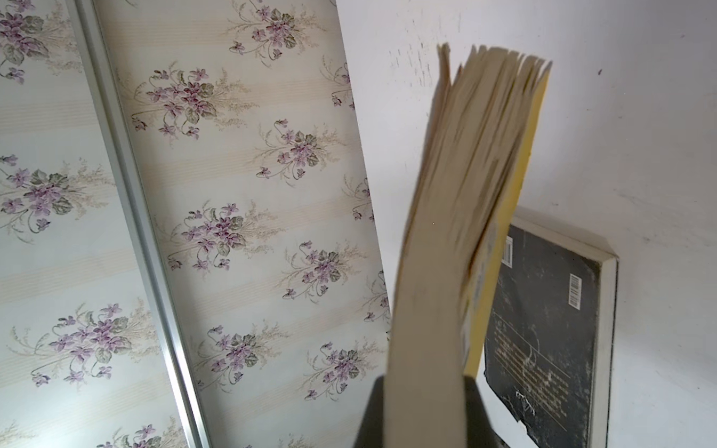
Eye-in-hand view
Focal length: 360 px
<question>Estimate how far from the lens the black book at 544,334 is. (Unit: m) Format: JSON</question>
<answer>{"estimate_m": 0.302}</answer>
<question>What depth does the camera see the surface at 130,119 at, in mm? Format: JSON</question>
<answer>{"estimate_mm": 658}</answer>
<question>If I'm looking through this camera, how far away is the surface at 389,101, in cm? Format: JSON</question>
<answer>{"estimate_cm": 53.9}</answer>
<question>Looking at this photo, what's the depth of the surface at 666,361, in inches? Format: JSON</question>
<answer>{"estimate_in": 8.7}</answer>
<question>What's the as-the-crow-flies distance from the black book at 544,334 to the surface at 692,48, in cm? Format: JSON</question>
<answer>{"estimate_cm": 23.0}</answer>
